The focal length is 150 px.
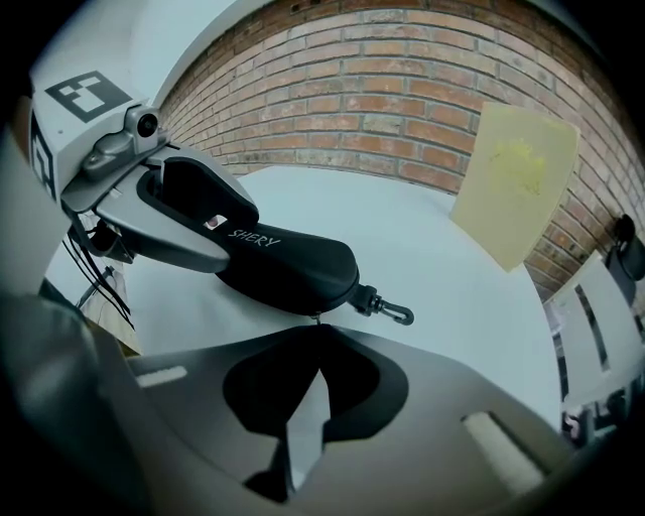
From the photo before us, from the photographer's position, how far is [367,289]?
128 mm

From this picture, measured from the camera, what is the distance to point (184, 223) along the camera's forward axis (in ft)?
0.245

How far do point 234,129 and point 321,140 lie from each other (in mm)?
490

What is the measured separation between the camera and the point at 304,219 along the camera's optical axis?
0.251 metres

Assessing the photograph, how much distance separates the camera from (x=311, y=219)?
0.820 ft

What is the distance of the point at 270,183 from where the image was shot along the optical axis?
40.7cm

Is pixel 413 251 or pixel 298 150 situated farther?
pixel 298 150

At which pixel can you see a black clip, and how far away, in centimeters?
(392,306), 13.1 centimeters

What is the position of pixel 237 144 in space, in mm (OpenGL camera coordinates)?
(-423, 537, -604)

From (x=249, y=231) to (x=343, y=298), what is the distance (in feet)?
0.315

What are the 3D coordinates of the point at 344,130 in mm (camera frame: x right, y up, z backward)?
(67, 379, -396)

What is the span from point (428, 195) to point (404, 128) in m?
0.197

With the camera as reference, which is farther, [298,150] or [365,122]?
[298,150]

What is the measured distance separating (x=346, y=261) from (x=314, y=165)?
0.512 meters

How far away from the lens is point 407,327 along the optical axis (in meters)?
0.116

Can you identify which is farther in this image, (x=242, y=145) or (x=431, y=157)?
(x=242, y=145)

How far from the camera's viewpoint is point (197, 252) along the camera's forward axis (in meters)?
0.076

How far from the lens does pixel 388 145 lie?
369mm
